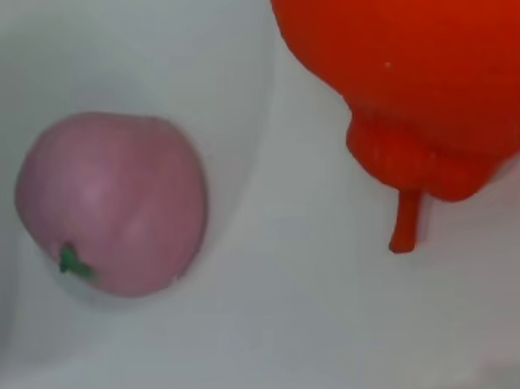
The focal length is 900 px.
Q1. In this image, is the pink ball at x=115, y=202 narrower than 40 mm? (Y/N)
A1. N

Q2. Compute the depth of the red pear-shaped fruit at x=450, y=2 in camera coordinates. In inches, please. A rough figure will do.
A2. 7 in

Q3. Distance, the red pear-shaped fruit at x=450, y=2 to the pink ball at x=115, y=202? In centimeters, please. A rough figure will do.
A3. 13 cm

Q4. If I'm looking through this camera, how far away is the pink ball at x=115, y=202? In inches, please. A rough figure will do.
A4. 11 in

